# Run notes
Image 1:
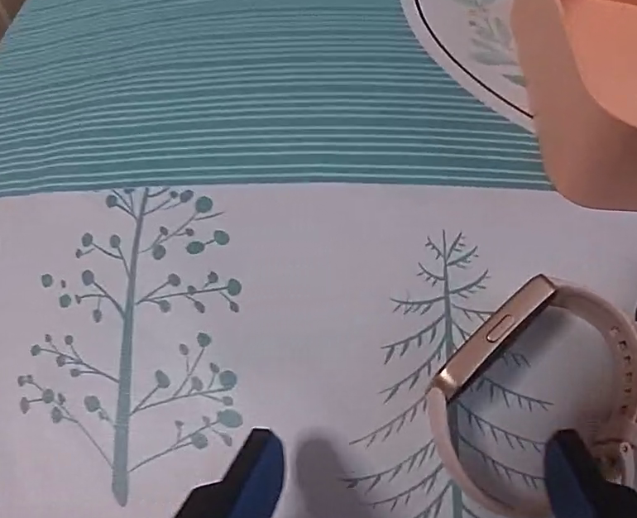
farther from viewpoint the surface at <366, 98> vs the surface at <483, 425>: the surface at <366, 98>
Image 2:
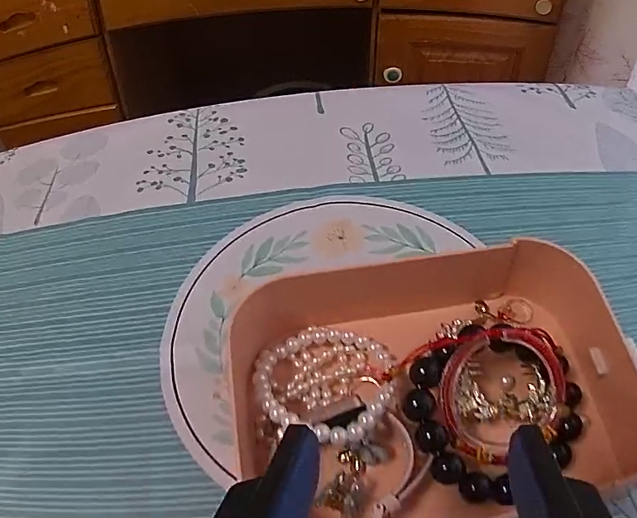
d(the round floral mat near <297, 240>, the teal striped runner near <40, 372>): 17.9 centimetres
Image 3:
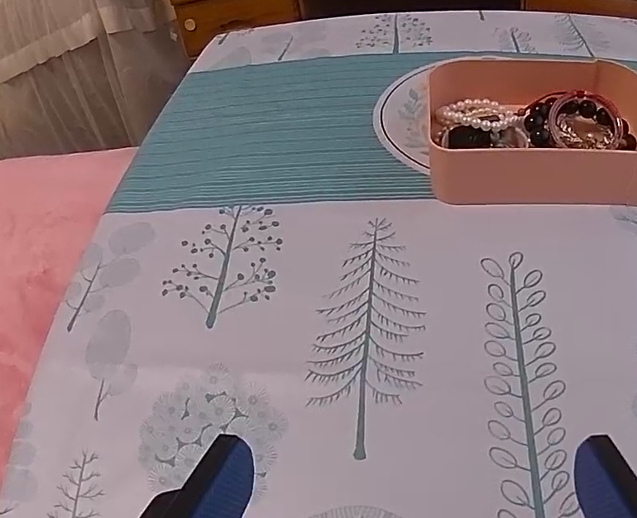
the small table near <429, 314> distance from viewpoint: 28.6 centimetres
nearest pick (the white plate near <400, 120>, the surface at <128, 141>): the white plate near <400, 120>
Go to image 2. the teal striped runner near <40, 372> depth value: 26.6 centimetres
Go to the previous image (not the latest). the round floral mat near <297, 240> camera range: 31.7 centimetres
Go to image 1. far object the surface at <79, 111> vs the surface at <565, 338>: the surface at <79, 111>
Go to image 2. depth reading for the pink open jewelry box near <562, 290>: 24.5 centimetres
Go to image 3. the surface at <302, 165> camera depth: 40.1 centimetres
